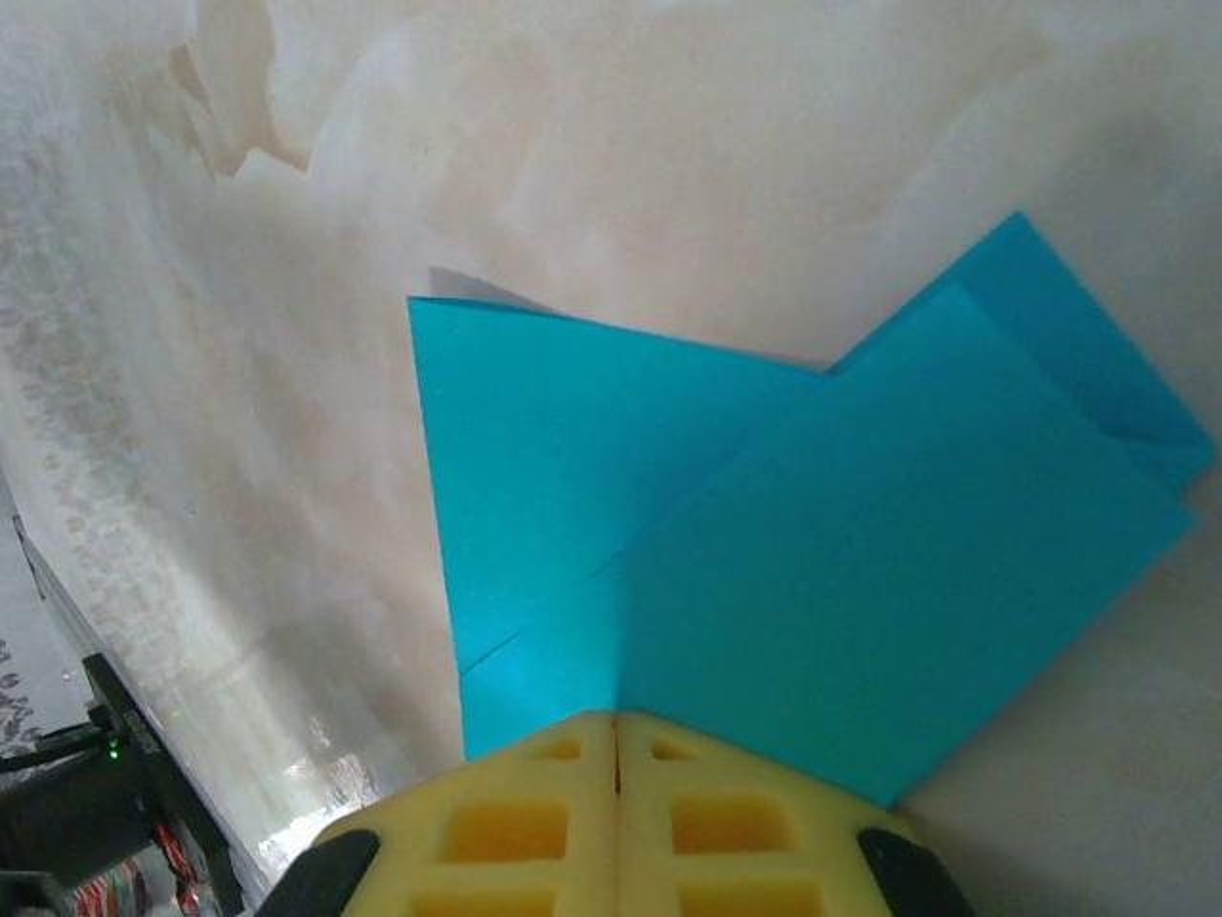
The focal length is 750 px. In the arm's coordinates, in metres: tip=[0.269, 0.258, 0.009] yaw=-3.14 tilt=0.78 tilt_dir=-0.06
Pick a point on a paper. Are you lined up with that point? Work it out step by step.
Paper: at (812, 568)
Where the gripper would land if lowered vertically: (623, 745)
Offset right in the image ≈ 0.023 m
Offset up in the image ≈ 0.035 m
Image right, in the arm's axes = (cos(yaw), sin(yaw)) = (cos(-3.14), sin(-3.14)) = (-1.000, -0.002)
Image up, in the arm's axes = (-sin(yaw), cos(yaw)) = (0.002, -1.000)
Move = offset right * image right + offset up * image up = 0.023 * (-1.000, -0.002) + 0.035 * (0.002, -1.000) = (-0.023, -0.035) m
New position = tip + move = (0.269, 0.258) + (-0.023, -0.035) = (0.246, 0.223) m
Distance to move = sqrt((-0.023)^2 + (-0.035)^2) = 0.042 m
Lined up (within 0.02 m)? 0.042 >= 0.02, so no
